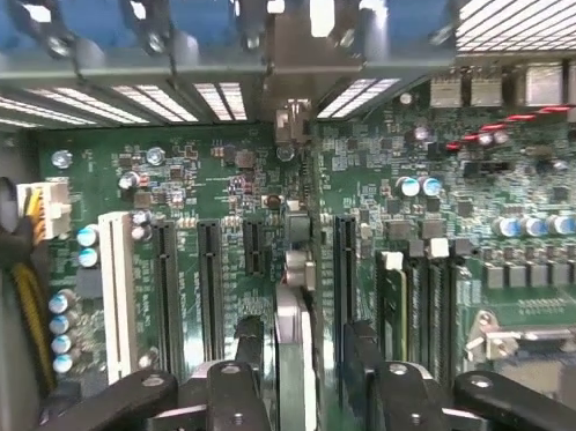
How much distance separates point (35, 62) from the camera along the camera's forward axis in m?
0.094

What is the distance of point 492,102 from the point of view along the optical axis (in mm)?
194

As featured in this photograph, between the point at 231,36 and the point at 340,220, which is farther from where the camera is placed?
the point at 340,220

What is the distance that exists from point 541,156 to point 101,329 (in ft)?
0.723

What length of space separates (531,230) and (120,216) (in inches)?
7.27

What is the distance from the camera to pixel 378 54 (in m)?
0.100

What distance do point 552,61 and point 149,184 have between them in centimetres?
17.7

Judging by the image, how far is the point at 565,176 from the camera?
216mm

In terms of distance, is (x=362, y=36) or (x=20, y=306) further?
(x=20, y=306)

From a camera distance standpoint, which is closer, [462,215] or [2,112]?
[2,112]

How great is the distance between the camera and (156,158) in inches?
8.01

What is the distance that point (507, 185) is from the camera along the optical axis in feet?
0.704

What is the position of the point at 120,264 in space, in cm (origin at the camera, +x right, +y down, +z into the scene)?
(-7.3, 2.1, 19.7)

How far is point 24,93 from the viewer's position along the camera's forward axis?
11.2 centimetres

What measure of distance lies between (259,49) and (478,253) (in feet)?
0.532

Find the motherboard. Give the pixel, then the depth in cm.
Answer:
(212, 184), 20.7 cm

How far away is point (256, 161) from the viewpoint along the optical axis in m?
0.207

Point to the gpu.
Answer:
[294,351]

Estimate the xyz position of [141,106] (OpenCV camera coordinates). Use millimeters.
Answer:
(-47, -35, 145)
